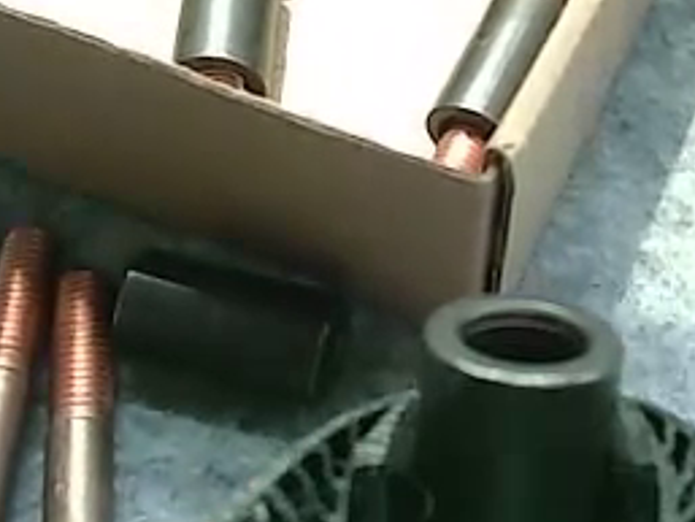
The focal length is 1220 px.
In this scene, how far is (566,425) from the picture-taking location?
10.3 centimetres

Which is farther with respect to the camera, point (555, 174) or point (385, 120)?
point (385, 120)

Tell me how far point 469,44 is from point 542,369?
0.462ft

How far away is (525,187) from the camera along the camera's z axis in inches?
7.41

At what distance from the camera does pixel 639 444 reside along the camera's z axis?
0.364 feet

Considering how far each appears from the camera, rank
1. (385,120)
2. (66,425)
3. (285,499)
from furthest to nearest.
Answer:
(385,120), (66,425), (285,499)

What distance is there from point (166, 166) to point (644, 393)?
0.293 ft

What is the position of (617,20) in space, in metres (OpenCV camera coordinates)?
(0.048, -0.044, 0.215)

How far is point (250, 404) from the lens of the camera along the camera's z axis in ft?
0.689

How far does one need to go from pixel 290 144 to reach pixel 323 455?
0.082 m

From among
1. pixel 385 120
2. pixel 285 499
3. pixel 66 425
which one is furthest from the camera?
pixel 385 120

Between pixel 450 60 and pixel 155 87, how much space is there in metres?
0.076

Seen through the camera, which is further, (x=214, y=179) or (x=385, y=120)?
(x=385, y=120)

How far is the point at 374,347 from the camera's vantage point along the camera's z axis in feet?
0.704

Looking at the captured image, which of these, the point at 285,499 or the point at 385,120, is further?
the point at 385,120

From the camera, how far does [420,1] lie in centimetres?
25.7

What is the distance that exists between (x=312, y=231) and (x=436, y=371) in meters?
0.099

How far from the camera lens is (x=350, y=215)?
0.195 metres

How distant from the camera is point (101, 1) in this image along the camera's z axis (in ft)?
0.843

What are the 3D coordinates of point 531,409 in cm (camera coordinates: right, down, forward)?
(1.5, 1.3, 10.2)

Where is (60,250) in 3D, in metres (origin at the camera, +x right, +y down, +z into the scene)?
(-0.049, -0.002, 0.226)

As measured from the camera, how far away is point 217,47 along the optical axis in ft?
0.747
